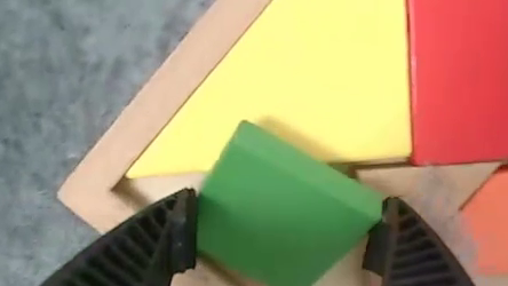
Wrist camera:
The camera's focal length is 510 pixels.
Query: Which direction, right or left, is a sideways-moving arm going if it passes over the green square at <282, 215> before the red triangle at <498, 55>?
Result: right
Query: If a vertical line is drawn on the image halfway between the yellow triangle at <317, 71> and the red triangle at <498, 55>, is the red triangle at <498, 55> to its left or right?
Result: right
